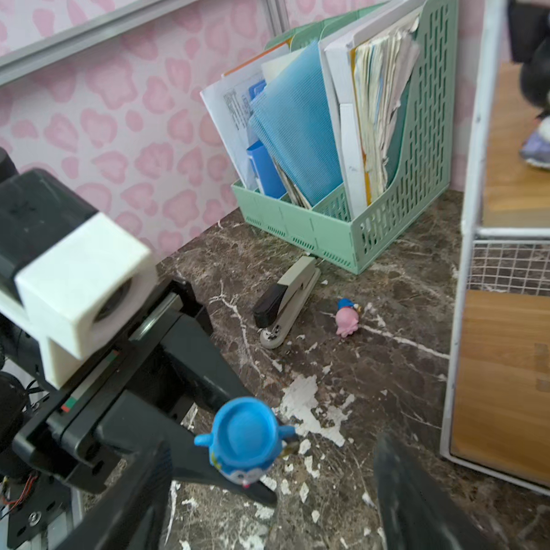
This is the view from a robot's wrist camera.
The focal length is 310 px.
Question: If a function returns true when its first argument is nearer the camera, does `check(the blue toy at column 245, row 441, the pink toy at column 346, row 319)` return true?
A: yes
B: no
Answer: A

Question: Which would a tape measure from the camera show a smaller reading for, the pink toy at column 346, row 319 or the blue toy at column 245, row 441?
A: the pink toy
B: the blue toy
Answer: B

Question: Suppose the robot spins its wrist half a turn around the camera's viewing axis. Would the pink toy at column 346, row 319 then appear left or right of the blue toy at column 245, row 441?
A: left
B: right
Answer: A

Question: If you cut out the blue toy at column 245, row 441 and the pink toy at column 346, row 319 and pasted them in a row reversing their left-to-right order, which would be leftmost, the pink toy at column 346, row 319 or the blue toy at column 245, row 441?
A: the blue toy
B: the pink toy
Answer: B

